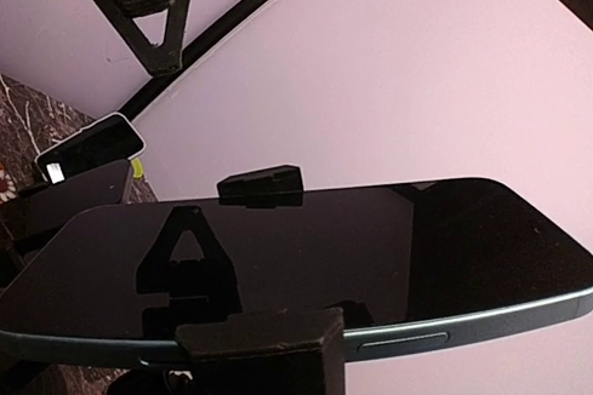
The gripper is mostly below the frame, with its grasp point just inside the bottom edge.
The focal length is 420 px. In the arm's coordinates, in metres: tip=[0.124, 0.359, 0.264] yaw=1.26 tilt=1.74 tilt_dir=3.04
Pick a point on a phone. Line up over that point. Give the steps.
Phone: at (445, 263)
Where the gripper would land: (257, 389)
Offset right in the picture ≈ 0.000 m
Offset up in the picture ≈ -0.005 m (as if seen from straight overhead; perspective puts the point's pixel above the landing spot)
Picture right, in the arm's axes = (cos(yaw), sin(yaw)) = (cos(1.26), sin(1.26)) = (0.306, 0.952)
Picture up, in the arm's axes = (-sin(yaw), cos(yaw)) = (-0.952, 0.306)
Move = offset right × picture right + offset up × picture up = 0.000 × (0.306, 0.952) + (-0.005) × (-0.952, 0.306) = (0.005, -0.002) m
Goal = tip + move = (0.124, 0.359) + (0.005, -0.002) = (0.129, 0.357) m
Length of the move = √(0.005² + (-0.002)²) = 0.005 m
Lined up before the move (within 0.02 m)? 0.005 < 0.02, so yes
